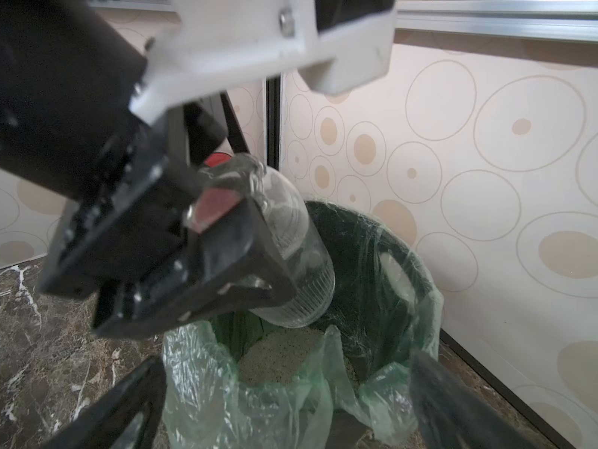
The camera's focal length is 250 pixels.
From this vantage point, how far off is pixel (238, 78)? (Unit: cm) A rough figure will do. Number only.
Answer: 7
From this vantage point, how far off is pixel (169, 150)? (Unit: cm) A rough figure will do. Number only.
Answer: 6
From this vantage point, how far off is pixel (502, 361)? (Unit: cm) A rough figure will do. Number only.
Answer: 42
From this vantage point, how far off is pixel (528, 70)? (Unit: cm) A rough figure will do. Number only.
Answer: 30
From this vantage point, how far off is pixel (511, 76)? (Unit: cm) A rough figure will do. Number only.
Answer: 32
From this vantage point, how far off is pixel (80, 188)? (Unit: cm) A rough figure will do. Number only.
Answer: 8
